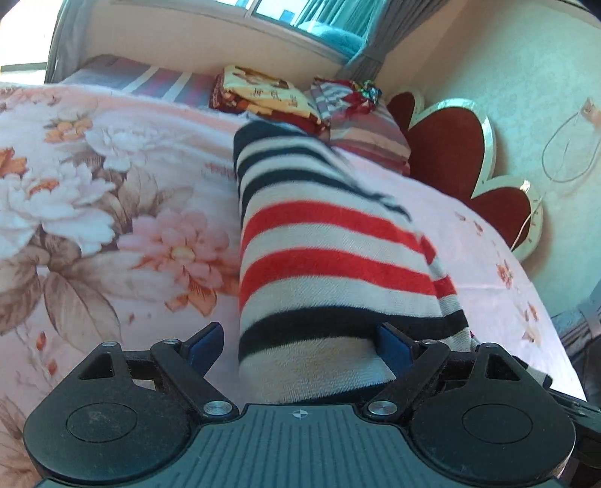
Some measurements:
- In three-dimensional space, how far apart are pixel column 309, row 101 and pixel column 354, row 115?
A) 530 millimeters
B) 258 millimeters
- B
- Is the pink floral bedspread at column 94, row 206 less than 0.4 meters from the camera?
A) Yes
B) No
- A
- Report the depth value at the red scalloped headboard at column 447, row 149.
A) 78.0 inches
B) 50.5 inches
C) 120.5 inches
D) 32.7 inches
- B
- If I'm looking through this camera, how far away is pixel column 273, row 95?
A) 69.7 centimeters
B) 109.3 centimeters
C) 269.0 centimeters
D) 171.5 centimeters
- B
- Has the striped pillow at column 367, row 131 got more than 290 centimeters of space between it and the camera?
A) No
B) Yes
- A
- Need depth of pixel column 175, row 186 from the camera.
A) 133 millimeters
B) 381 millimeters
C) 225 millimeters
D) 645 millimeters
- C
